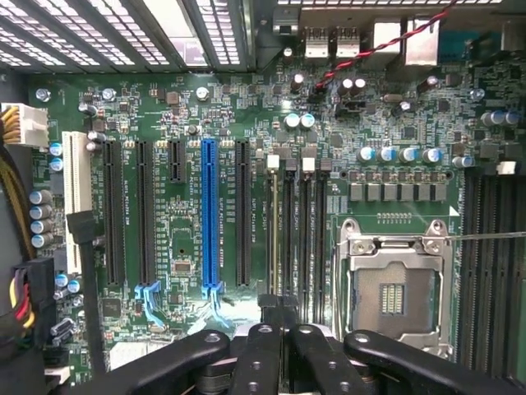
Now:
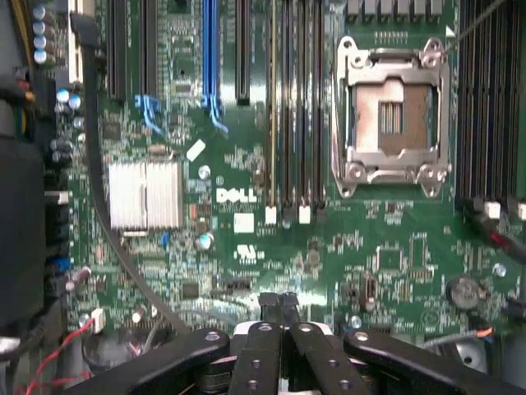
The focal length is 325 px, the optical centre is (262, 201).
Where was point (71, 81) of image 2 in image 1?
[70, 272]
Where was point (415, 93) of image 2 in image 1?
[417, 276]
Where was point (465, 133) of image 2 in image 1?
[466, 315]
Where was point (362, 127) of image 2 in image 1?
[363, 309]
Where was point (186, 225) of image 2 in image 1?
out of view
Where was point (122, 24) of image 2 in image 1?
[119, 204]
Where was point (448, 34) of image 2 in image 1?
[452, 214]
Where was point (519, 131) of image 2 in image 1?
[521, 311]
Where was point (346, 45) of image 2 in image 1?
[349, 226]
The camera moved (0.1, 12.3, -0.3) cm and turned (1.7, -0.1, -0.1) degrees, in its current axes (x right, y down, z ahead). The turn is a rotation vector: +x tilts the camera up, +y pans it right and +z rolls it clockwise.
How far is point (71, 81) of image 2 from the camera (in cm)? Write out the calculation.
Match in image 1: (70, 272)
Lens distortion: small
With the camera's turn undone = (70, 272) rotated by (-1.7, 0.1, 0.1) degrees = (69, 282)
Disparity in y = 282 − 81 = 201 px
Pixels from centre = 282 − 201 = 81 px
Depth = (focal length × move down − pixels from centre × move ahead) / disparity = (325 × 12.3 − 81 × (-0.3)) / 201 = (3997.5 − (-24.3)) / 201 = 4021.8 / 201 = 20.0 cm
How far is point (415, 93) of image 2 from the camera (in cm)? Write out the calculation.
Match in image 1: (417, 276)
Lens distortion: small
With the camera's turn undone = (417, 276) rotated by (-1.7, 0.1, 0.1) degrees = (419, 287)
Disparity in y = 287 − 93 = 194 px
Pixels from centre = 287 − 201 = 86 px
Depth = (focal length × move down − pixels from centre × move ahead) / disparity = (325 × 12.3 − 86 × (-0.3)) / 194 = (3997.5 − (-25.8)) / 194 = 4023.3 / 194 = 20.7 cm
